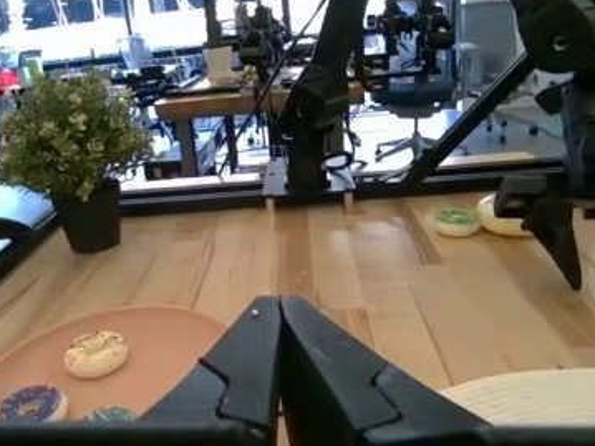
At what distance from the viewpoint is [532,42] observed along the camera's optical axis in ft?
1.773

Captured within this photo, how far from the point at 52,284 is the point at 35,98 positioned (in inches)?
8.37

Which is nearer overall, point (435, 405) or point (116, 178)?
point (435, 405)

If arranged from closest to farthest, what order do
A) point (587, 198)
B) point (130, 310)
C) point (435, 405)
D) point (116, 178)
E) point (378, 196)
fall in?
point (435, 405), point (130, 310), point (587, 198), point (116, 178), point (378, 196)

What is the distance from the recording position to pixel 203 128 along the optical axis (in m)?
2.305

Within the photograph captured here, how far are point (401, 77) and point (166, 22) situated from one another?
1.999 metres

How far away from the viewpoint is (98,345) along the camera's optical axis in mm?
410

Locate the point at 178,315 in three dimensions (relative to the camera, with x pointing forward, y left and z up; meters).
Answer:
(0.449, 0.103, -0.079)

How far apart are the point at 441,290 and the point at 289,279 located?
5.82 inches

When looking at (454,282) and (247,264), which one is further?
(247,264)

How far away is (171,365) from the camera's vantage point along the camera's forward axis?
411 millimetres

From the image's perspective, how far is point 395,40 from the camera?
2487 millimetres

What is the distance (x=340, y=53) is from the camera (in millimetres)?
686

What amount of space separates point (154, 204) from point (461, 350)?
503 mm

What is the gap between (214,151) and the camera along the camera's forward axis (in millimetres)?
2342

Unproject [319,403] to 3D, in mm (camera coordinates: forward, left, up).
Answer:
(75, -3, -25)

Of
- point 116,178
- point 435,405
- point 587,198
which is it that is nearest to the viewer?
point 435,405

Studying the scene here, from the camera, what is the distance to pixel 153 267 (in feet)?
1.995

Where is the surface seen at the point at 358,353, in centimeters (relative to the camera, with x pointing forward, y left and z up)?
(8.0, -0.9, -1.9)

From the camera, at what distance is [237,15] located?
2161 mm

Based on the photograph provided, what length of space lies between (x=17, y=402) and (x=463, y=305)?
0.369 meters

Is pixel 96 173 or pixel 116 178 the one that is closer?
pixel 96 173
